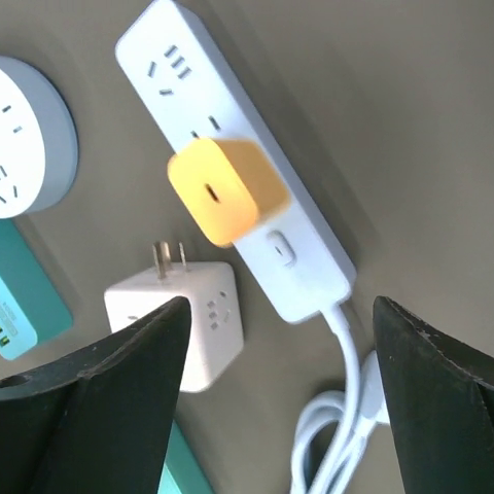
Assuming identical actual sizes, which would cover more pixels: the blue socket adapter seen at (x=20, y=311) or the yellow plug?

The yellow plug.

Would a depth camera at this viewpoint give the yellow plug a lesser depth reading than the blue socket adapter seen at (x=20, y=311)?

Yes.

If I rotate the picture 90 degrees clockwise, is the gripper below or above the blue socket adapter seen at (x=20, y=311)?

Below.

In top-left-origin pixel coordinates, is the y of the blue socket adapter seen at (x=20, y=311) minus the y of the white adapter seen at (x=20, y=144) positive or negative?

Positive.

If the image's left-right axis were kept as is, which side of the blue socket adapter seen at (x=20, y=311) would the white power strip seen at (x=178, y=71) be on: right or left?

Right.

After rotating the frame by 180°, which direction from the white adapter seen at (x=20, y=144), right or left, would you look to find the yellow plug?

Left.

